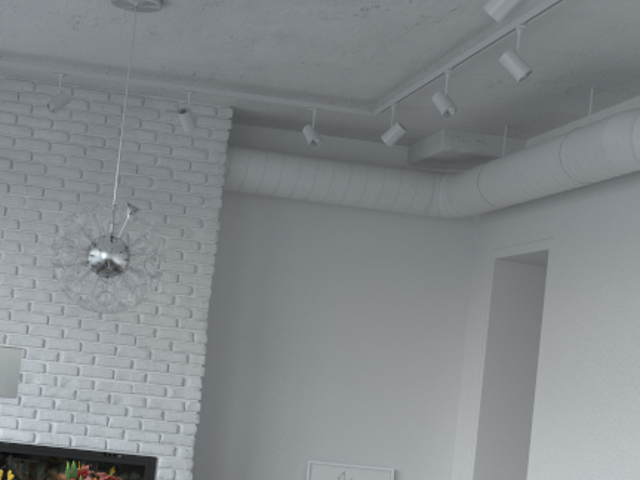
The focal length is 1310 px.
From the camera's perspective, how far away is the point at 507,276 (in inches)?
371

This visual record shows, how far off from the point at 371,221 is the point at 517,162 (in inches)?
73.9

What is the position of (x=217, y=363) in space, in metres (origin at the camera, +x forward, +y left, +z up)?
(9.29, 0.73, -0.88)

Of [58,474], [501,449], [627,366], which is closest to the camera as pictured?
[627,366]

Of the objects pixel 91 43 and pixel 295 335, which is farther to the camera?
pixel 295 335

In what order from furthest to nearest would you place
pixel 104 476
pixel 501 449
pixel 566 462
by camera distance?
pixel 501 449 → pixel 566 462 → pixel 104 476

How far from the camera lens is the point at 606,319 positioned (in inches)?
297

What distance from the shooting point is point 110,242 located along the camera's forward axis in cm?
607

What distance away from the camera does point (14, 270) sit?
8422 mm

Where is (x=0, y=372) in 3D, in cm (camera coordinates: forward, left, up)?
(511, 127, -53)

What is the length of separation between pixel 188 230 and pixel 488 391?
241 cm

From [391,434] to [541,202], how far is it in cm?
206

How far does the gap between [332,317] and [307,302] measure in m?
0.21

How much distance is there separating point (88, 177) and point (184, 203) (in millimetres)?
663

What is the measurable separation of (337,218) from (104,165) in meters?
1.85

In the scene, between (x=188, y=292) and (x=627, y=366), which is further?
(x=188, y=292)

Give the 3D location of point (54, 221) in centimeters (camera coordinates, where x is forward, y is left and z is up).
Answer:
(852, 174, 12)

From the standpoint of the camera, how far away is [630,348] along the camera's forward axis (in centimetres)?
722

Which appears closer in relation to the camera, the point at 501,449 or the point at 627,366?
the point at 627,366

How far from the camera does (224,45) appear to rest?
7205mm

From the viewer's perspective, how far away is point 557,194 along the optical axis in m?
8.45

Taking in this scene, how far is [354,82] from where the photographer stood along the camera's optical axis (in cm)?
782

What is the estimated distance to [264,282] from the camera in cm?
941
